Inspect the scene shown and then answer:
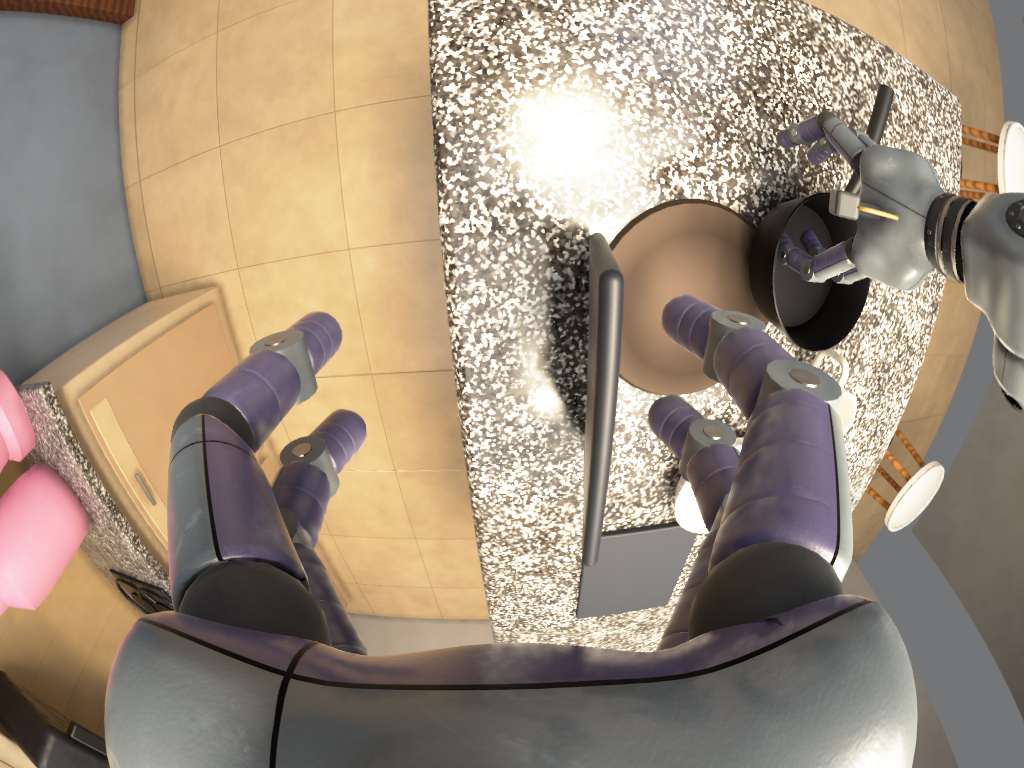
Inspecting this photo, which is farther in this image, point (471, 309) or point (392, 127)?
point (392, 127)

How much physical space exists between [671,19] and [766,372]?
0.42m

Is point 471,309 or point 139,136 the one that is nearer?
point 471,309

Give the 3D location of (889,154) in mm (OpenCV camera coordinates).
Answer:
(272, -165, 163)

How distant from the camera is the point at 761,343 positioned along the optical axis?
0.10 metres

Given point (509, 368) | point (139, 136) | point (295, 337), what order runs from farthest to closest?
point (139, 136)
point (509, 368)
point (295, 337)

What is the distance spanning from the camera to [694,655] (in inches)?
1.24

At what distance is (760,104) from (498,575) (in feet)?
2.58

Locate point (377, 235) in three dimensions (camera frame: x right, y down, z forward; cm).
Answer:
(-46.2, -51.0, 126.6)

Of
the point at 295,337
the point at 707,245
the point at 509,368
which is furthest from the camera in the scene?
the point at 509,368

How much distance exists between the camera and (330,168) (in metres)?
1.14

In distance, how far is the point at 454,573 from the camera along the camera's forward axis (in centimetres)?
217.8

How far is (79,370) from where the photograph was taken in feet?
2.13

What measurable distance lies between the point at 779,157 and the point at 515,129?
299 millimetres

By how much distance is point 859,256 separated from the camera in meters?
0.21

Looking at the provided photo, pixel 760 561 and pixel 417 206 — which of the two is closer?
pixel 760 561

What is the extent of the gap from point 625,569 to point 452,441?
1152 mm

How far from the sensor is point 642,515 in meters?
0.59

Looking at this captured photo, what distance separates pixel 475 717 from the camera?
0.072ft

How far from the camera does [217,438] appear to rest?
65mm

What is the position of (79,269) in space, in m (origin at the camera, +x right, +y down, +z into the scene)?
(-1.689, -0.447, 0.864)

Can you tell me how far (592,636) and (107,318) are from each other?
207.6cm

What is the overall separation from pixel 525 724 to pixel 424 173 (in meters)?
1.38
